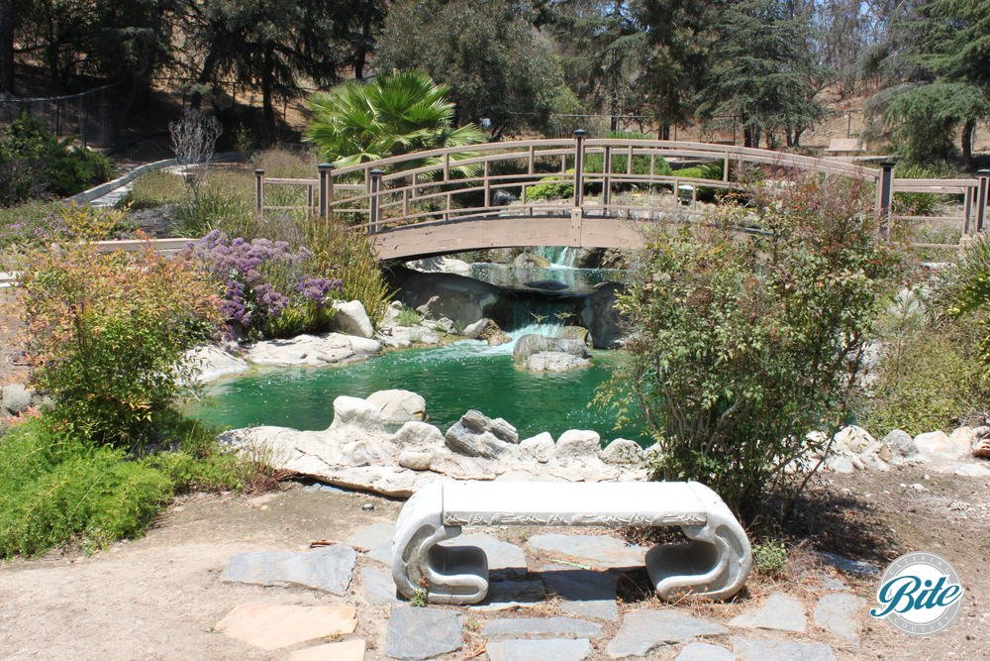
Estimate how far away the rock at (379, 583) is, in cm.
435.0
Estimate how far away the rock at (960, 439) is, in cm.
724.2
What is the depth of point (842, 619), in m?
4.156
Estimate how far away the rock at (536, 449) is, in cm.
730.5
